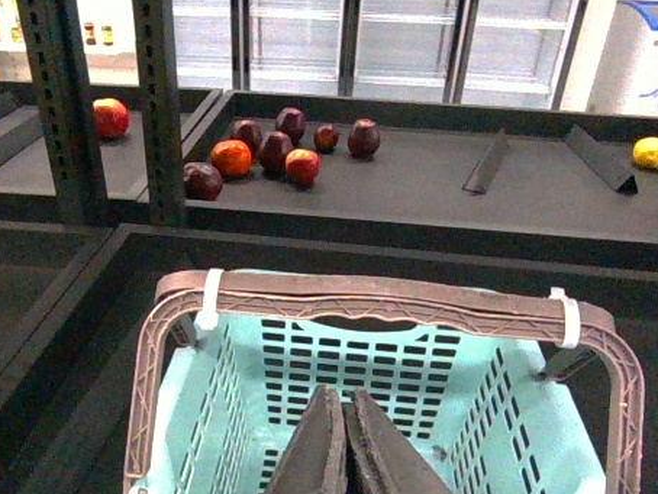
Distance from the spot at pixel (186,425) to the basket near (213,432) (centimeters)? Round it.
7 cm
